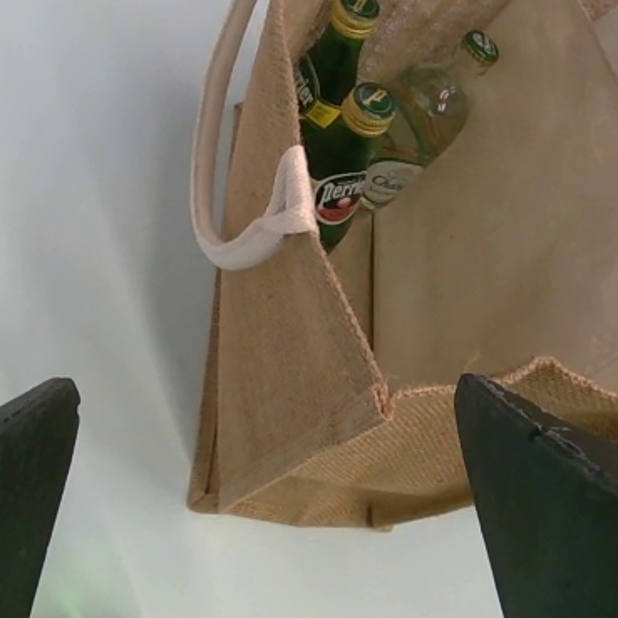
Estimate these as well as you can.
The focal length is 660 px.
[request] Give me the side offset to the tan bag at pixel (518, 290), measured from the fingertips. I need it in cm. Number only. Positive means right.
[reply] 16.2
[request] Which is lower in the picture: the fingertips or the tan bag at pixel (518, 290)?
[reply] the fingertips
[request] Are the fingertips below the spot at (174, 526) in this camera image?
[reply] no
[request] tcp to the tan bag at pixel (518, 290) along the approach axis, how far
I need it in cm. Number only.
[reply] 19.7
